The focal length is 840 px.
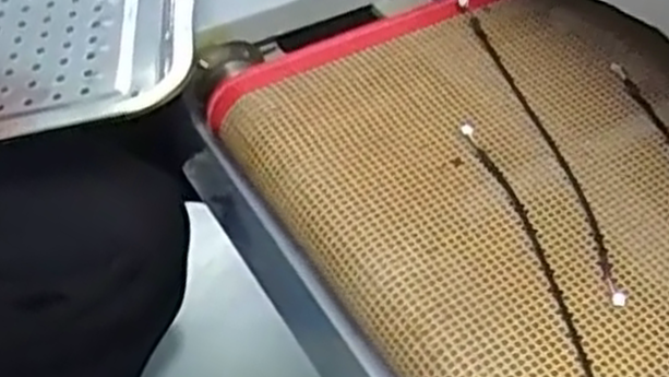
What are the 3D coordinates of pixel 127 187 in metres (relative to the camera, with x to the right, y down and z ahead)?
(-0.144, 0.001, 0.626)

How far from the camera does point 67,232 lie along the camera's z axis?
0.59 meters

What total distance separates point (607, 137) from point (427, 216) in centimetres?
14.2

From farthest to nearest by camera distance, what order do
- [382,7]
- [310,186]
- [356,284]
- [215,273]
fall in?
[215,273] → [382,7] → [310,186] → [356,284]

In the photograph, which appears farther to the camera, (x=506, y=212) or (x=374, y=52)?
(x=374, y=52)

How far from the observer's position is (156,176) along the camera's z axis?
2.151ft

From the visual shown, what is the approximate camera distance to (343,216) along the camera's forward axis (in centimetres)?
53.6

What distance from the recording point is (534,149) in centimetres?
54.5

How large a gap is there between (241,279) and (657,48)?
0.79 metres

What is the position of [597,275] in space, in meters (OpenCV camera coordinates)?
(0.154, 0.050, 0.475)

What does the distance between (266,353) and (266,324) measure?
1.73 inches

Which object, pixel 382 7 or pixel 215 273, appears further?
pixel 215 273

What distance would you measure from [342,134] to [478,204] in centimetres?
11.0

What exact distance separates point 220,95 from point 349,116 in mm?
90

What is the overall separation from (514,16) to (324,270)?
0.831ft

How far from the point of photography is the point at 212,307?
1.23 metres

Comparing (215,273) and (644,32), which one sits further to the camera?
(215,273)

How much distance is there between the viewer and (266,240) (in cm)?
61.8

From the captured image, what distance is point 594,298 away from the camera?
0.46 m

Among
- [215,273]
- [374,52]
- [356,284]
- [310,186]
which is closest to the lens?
[356,284]

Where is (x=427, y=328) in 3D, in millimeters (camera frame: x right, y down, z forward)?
(52, 79, 468)

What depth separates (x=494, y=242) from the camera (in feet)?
1.63

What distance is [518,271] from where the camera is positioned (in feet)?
1.57
